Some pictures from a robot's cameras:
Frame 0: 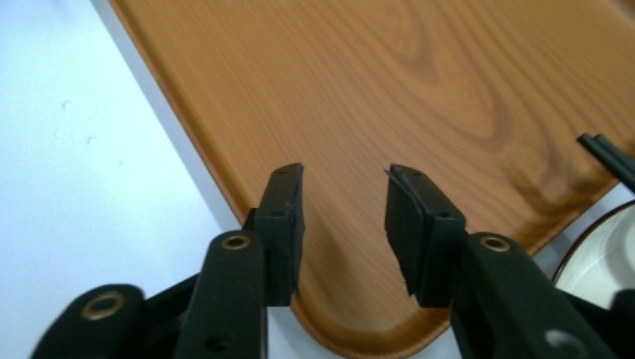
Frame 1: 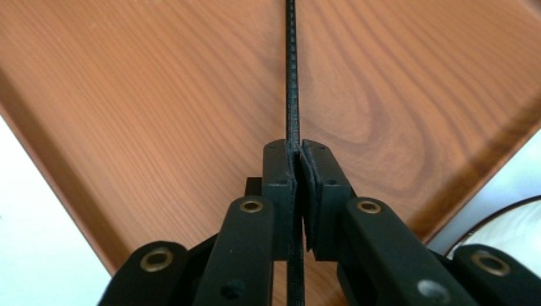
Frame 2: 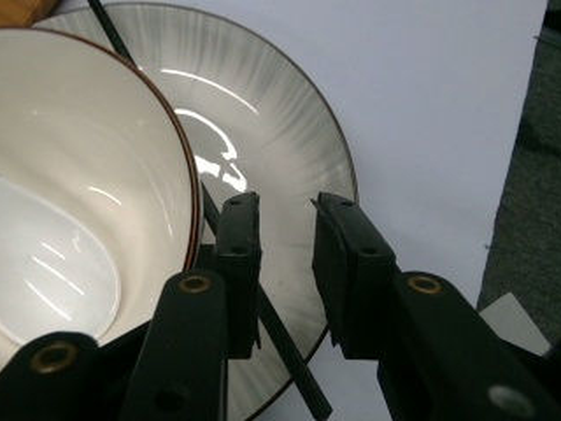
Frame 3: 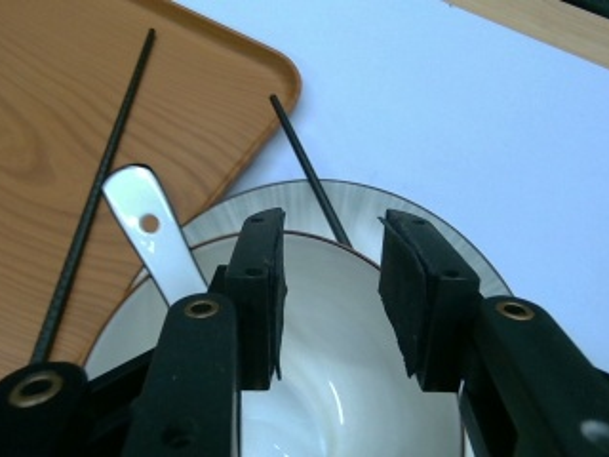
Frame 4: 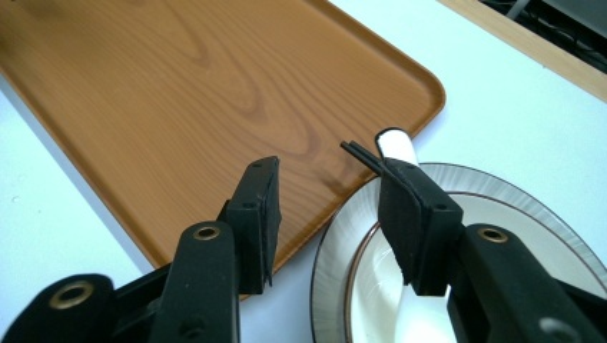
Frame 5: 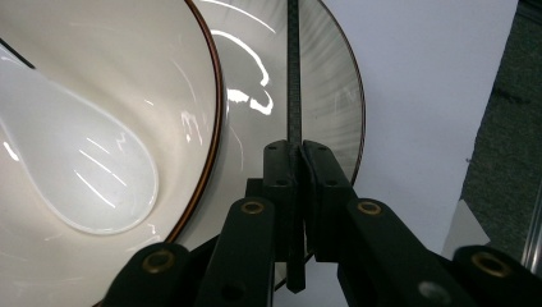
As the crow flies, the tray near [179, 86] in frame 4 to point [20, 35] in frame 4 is 13.5 cm.
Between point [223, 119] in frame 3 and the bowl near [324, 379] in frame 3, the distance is 16.3 cm.
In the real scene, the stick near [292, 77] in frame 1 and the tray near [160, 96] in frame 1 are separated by 6.8 cm, point to point.
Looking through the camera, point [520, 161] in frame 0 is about 15.6 cm away.
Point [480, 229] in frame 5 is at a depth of 78.2 cm.
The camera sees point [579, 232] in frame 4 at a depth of 23.1 cm.
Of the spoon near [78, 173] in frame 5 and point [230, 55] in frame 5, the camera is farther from point [230, 55] in frame 5.
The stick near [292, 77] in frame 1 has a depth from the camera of 11.3 cm.
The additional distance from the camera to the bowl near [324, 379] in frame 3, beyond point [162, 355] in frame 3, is 11.0 cm.
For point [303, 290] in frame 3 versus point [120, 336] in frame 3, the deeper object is point [303, 290] in frame 3.
